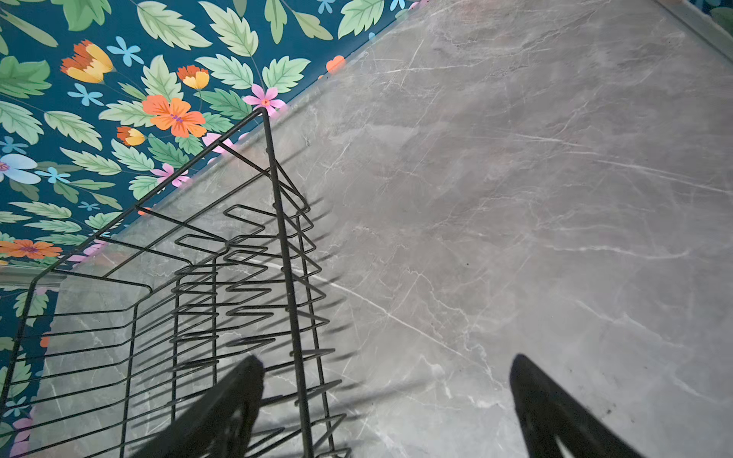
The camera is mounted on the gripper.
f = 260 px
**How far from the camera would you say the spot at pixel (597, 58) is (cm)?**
about 23.8 cm

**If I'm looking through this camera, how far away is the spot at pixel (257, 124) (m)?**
about 0.461 m

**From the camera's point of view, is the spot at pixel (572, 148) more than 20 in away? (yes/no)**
no

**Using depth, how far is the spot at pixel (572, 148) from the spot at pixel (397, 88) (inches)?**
about 8.1 in

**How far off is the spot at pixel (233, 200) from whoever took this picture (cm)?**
about 40.8 cm

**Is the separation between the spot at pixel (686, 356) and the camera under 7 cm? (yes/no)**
no

